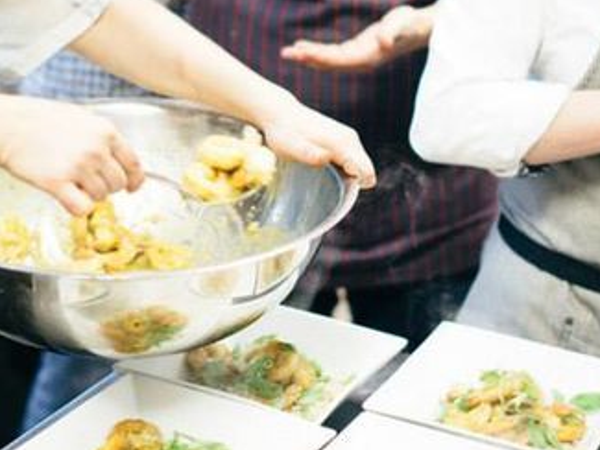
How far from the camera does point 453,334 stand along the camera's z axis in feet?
6.85

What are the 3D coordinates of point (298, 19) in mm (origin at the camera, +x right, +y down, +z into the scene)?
(-3, -346, 2691)

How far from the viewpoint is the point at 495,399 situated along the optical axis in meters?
1.92

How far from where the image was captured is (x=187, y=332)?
68.9 inches

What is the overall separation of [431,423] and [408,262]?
3.06 feet

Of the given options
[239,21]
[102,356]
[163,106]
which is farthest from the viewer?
[239,21]

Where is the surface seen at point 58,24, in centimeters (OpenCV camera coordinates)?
(-32, -27, 213)

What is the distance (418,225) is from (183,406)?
0.98 meters

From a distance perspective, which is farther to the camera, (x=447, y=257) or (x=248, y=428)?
(x=447, y=257)

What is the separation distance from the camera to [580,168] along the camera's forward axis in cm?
221

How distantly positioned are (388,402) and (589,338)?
44cm

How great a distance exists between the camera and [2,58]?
2159mm

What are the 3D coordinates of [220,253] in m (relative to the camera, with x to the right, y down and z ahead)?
(-0.10, 0.04, 2.06)

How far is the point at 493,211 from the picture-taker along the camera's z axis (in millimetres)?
2921

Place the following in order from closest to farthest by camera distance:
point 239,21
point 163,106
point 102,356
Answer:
point 102,356
point 163,106
point 239,21

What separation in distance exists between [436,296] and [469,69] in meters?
0.76

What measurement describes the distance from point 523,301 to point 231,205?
49cm

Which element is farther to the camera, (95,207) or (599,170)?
(599,170)

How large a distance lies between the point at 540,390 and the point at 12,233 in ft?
2.19

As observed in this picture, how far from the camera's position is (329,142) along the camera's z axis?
202 centimetres

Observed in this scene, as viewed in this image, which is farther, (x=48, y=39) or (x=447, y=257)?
(x=447, y=257)

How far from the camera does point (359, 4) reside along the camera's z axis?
8.78 ft

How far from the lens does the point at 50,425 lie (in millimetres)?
1832
